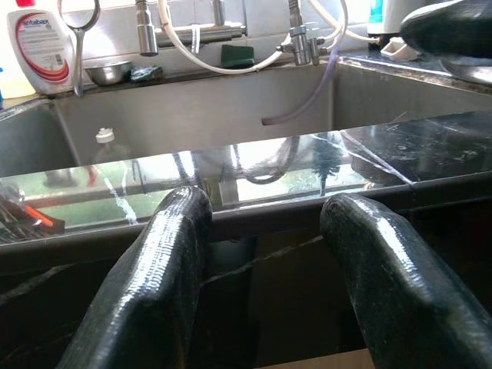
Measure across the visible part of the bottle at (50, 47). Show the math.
True size ≈ 9.1 cm
Opposite edges: (16, 56), (71, 43)
Apparent size = √((71 − 16)² + (56 − 43)²) = 57 px
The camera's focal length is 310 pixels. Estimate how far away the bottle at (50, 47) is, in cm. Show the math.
Distance = focal length × true size ÷ apparent size = 310 × 9.1 ÷ 57 = 49.5 cm
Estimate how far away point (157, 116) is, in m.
0.59
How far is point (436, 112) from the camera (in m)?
0.32
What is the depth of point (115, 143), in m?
0.55
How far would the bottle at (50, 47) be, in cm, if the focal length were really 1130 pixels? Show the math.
Distance = focal length × true size ÷ apparent size = 1130 × 9.1 ÷ 57 = 180.4 cm
